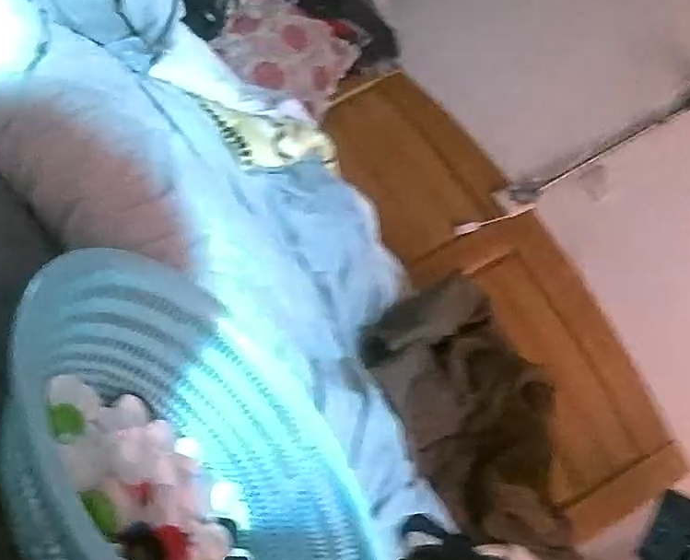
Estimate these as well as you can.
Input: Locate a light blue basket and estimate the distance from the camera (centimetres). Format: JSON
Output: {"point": [106, 335], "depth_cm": 42.5}
